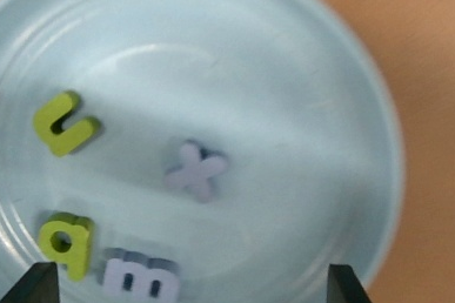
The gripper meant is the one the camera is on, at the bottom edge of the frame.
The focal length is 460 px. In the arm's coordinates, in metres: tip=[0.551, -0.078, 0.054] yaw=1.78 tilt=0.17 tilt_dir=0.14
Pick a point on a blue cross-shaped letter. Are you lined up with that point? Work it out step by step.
Blue cross-shaped letter: at (200, 166)
Spot straight below the gripper: (200, 216)
Offset right in the picture: about 0.001 m
Offset up in the picture: about 0.028 m
Picture right, in the arm's axes = (cos(yaw), sin(yaw)) = (cos(1.78), sin(1.78)) = (-0.208, 0.978)
Picture up, in the arm's axes = (-sin(yaw), cos(yaw)) = (-0.978, -0.208)
Move = offset right * picture right + offset up * picture up = 0.001 * (-0.208, 0.978) + 0.028 * (-0.978, -0.208) = (-0.028, -0.005) m
Target = tip + move = (0.551, -0.078) + (-0.028, -0.005) = (0.523, -0.083) m
Length of the move = sqrt((-0.028)^2 + (-0.005)^2) = 0.028 m
Lined up (within 0.02 m)? 0.028 >= 0.02, so no
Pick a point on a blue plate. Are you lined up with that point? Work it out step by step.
Blue plate: at (185, 45)
Spot straight below the gripper: (200, 216)
Offset right in the picture: about -0.004 m
Offset up in the picture: about 0.083 m
Picture right, in the arm's axes = (cos(yaw), sin(yaw)) = (cos(1.78), sin(1.78)) = (-0.208, 0.978)
Picture up, in the arm's axes = (-sin(yaw), cos(yaw)) = (-0.978, -0.208)
Move = offset right * picture right + offset up * picture up = -0.004 * (-0.208, 0.978) + 0.083 * (-0.978, -0.208) = (-0.080, -0.021) m
Target = tip + move = (0.551, -0.078) + (-0.080, -0.021) = (0.471, -0.099) m
Length of the move = sqrt((-0.080)^2 + (-0.021)^2) = 0.083 m
Lined up (within 0.02 m)? 0.083 >= 0.02, so no
